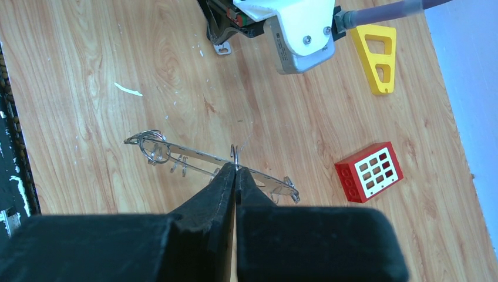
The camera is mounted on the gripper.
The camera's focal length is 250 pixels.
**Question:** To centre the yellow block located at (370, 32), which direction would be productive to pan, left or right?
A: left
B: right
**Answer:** B: right

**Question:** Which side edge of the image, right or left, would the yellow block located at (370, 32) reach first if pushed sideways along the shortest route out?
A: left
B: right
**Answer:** B: right

